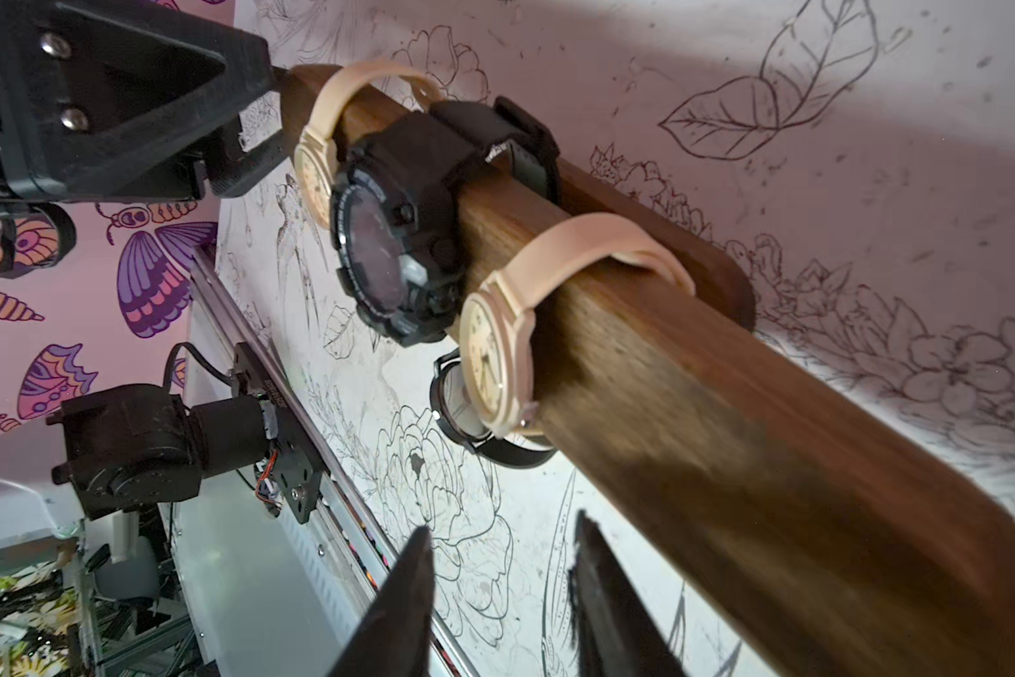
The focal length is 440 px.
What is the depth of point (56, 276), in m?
0.534
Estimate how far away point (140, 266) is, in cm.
58.9
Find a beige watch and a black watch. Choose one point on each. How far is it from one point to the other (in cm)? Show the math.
Beige watch: pixel (497, 312), depth ~ 10.2 cm
Black watch: pixel (405, 169), depth ~ 11.8 cm
Difference across the image ~ 4.3 cm
Depth difference = 11.8 - 10.2 = 1.6 cm
Straight-line distance = sqrt(difference across the image**2 + depth difference**2) = sqrt(4.3**2 + 1.6**2) = 4.6 cm
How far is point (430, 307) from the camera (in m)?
0.124
